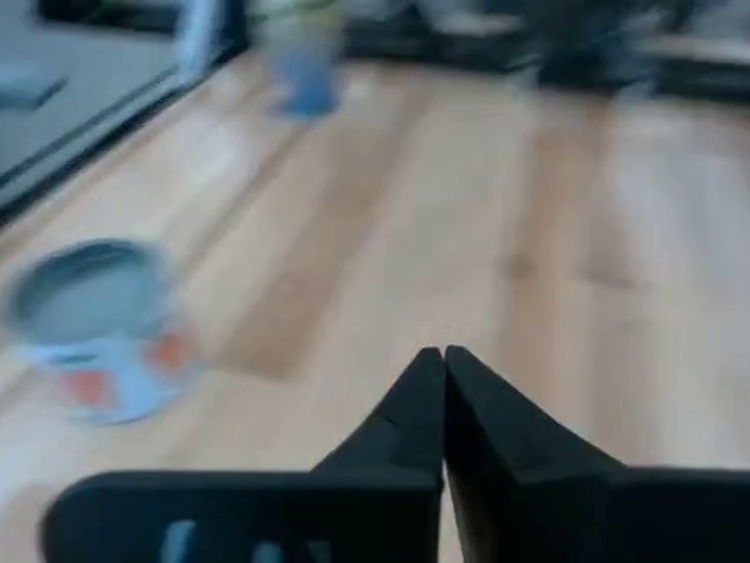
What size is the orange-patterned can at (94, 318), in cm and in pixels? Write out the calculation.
Physical size ≈ 8.5 cm
Endpoints: (67, 250), (134, 418)
Size in the image = √((134 − 67)² + (418 − 250)²) = 181 px
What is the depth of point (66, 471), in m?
0.22
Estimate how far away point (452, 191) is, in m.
0.37
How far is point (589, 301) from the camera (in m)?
0.29
